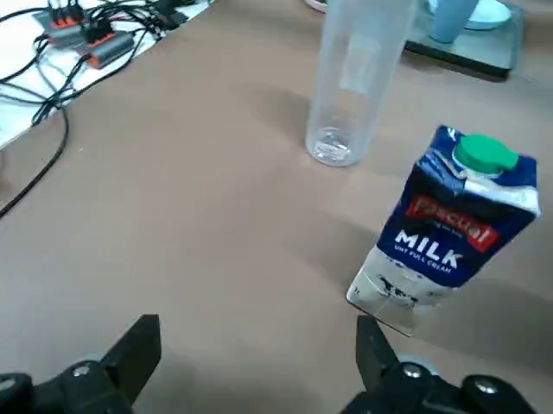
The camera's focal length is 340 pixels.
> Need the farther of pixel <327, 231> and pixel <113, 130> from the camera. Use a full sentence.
For pixel <327, 231> versus pixel <113, 130>, the deeper object is pixel <113, 130>.
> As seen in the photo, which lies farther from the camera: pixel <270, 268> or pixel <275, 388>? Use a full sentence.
Of pixel <270, 268> and pixel <275, 388>, the camera is farther from pixel <270, 268>.
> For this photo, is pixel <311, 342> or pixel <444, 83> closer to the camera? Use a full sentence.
Of pixel <311, 342> and pixel <444, 83>, nearest the camera position is pixel <311, 342>.
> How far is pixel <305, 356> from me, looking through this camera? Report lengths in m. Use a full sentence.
The image puts pixel <305, 356> at a depth of 0.314 metres.
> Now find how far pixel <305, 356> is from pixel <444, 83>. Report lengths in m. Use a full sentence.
The real-world distance between pixel <444, 83> and pixel <305, 356> is approximately 0.562 metres.
